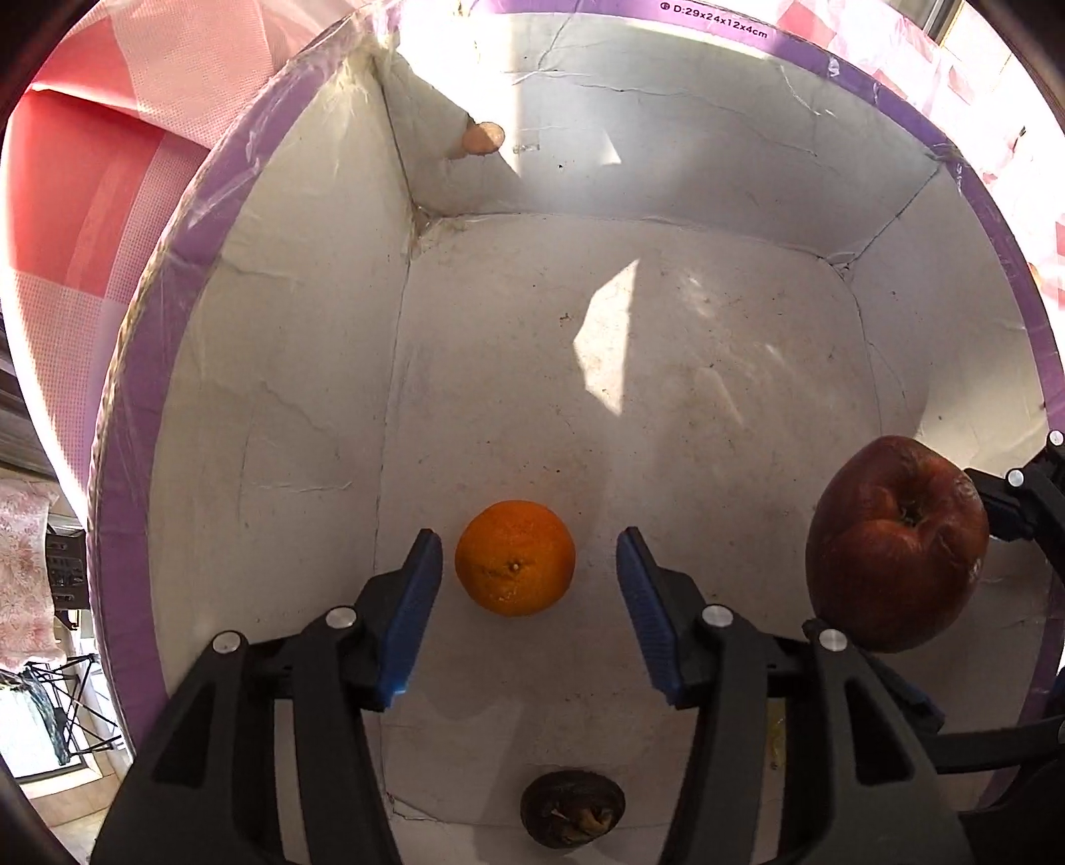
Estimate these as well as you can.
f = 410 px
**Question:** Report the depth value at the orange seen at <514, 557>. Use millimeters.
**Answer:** Looking through the camera, the orange seen at <514, 557> is about 119 millimeters away.

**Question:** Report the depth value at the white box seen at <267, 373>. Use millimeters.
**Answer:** Looking through the camera, the white box seen at <267, 373> is about 83 millimeters away.

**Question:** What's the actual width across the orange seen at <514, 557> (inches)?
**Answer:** The real-world width of the orange seen at <514, 557> is close to 1.5 inches.

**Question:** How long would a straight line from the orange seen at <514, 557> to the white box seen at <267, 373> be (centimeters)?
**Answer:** Between the orange seen at <514, 557> and the white box seen at <267, 373>, the distance is 8.5 centimeters.

